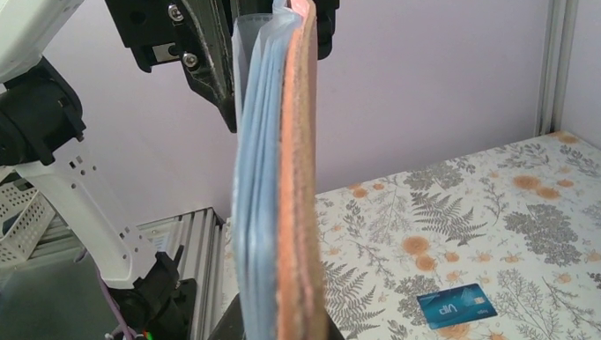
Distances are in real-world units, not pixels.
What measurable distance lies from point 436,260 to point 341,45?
0.396 m

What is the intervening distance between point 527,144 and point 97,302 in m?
0.871

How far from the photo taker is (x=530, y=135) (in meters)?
0.831

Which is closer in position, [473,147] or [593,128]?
[593,128]

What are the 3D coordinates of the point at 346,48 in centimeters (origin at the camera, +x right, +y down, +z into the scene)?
(8.1, -21.7, 69.0)

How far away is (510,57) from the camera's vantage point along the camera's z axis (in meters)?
0.738

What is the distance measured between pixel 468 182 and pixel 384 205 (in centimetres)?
15.8

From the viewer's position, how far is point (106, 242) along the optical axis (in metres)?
0.431

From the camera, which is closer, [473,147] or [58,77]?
[58,77]

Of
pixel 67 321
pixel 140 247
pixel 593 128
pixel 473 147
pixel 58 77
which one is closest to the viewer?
pixel 58 77

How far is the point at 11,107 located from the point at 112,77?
35.1 centimetres

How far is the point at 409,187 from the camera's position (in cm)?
74.3

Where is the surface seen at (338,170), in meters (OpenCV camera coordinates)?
(0.080, 0.001, 0.815)

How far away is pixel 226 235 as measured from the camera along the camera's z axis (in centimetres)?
74.8

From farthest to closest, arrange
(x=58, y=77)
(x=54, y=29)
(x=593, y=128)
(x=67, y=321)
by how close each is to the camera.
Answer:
(x=593, y=128) → (x=67, y=321) → (x=58, y=77) → (x=54, y=29)

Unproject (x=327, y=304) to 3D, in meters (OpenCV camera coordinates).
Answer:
(0.039, 0.199, 0.558)

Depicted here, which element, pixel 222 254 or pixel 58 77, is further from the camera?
pixel 222 254

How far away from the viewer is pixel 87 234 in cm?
42.4

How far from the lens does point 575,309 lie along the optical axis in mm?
476

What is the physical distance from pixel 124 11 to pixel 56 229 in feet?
3.108

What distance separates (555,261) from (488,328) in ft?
0.490

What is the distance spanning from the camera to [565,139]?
756 mm

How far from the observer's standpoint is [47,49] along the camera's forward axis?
0.623 m
